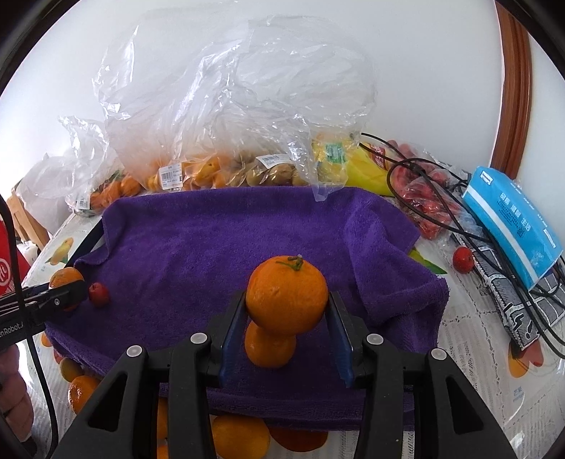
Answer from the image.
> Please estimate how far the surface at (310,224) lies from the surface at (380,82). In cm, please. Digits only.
29.2
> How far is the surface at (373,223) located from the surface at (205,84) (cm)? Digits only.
21.9
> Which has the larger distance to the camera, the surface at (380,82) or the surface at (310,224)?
surface at (380,82)
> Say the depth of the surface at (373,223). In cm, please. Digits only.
17.7
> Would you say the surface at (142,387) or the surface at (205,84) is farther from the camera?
surface at (205,84)
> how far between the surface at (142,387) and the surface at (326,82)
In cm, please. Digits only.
23.5
